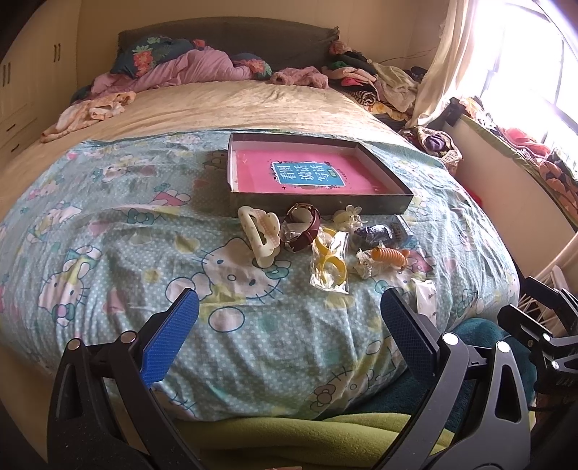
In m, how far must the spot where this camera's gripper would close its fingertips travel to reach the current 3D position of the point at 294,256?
0.132

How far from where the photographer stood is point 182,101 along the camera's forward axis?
2.468ft

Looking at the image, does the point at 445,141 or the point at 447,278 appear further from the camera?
the point at 445,141

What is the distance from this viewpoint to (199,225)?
26.4 cm

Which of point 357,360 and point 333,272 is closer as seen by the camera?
point 357,360

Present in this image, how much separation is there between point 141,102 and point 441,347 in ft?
4.055

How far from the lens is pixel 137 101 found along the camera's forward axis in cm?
80.2

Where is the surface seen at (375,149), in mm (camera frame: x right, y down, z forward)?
(251, -232, 577)

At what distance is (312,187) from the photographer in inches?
14.33

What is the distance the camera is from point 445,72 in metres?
1.106

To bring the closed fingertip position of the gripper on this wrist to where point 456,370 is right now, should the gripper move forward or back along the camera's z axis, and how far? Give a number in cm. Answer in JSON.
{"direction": "back", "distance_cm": 8.6}

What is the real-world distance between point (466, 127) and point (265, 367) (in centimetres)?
215.4

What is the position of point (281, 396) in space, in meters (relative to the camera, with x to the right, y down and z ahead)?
(-0.007, 0.161, 0.174)

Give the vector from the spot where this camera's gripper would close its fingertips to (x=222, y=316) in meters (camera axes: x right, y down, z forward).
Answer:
(-0.063, 0.047, 0.066)

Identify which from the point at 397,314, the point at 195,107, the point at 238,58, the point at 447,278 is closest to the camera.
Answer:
the point at 397,314

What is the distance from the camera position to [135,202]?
0.924 feet

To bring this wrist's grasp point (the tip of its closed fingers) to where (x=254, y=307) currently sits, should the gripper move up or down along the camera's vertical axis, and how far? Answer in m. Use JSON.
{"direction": "down", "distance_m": 0.040}

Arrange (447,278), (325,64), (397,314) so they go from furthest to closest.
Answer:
(325,64) → (447,278) → (397,314)

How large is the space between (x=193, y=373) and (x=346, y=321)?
16.2 centimetres

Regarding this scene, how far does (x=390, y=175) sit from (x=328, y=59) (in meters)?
1.946

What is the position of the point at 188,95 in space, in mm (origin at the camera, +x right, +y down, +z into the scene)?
(-477, -640, 840)

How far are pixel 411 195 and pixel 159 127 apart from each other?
2.105 feet

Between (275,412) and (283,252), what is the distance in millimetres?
188

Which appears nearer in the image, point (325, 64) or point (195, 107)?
point (195, 107)

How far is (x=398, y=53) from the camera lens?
1.633 meters

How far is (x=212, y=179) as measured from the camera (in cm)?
34.5

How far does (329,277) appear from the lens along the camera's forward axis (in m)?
0.235
